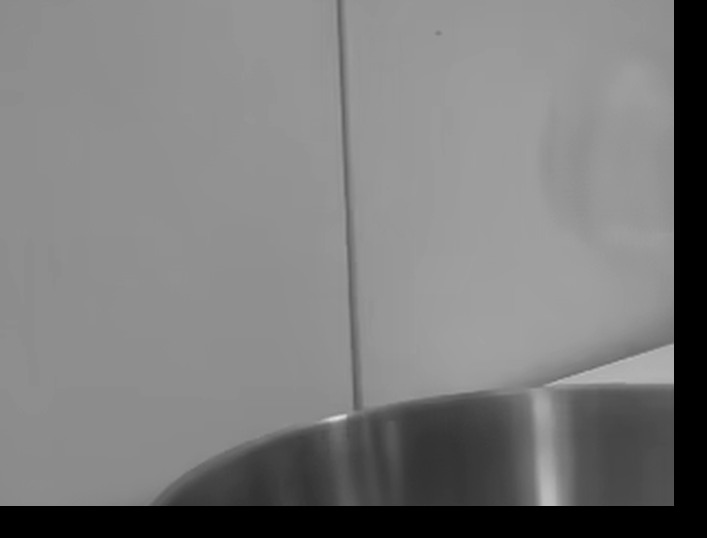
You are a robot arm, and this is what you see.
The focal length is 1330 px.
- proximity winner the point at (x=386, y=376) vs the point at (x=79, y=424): the point at (x=79, y=424)
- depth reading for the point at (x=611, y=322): 88 cm
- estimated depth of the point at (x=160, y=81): 59 cm
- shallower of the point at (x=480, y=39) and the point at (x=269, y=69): the point at (x=269, y=69)
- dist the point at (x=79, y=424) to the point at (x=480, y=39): 33 cm
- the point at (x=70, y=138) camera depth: 56 cm
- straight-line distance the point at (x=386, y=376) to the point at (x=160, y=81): 21 cm
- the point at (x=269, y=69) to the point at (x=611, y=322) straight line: 35 cm
